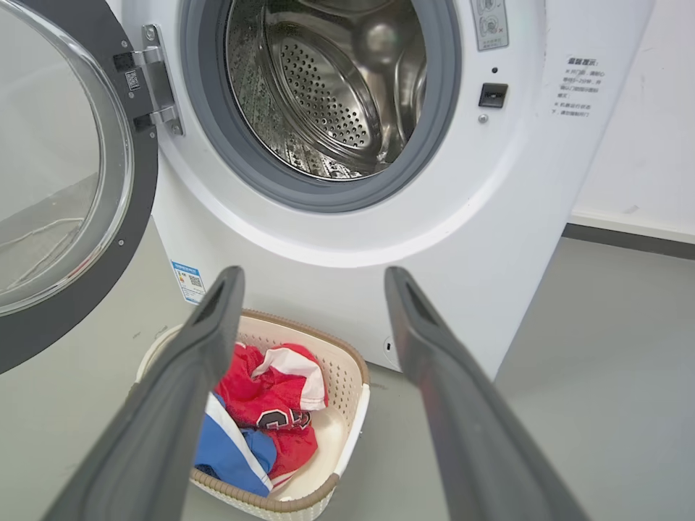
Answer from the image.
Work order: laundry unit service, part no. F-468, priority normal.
- What distance is the dark skirting strip at (x=664, y=246) from the camera at in millimetres?
= 940
- Is the spot at pixel (x=142, y=286) at less than 350 mm from the camera?
= Nope
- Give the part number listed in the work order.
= F-468
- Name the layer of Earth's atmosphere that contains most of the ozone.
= The stratosphere
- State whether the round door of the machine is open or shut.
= Open
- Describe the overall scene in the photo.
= A white front-loading appliance with a metal drum stands on a grey floor, seen from above at a tilt. A pale basket holding red, blue and white fabric sits in front of it. Two grey gripper fingers reach in from the bottom of the view.
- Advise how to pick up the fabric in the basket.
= Pinch a loose fold from the top and lift slowly so that it doesn't snag on the rim.
- Could you tell me how far apart the spot at pixel (x=196, y=95) and the dark skirting strip at (x=664, y=246) really are in millimetres?
= 1110
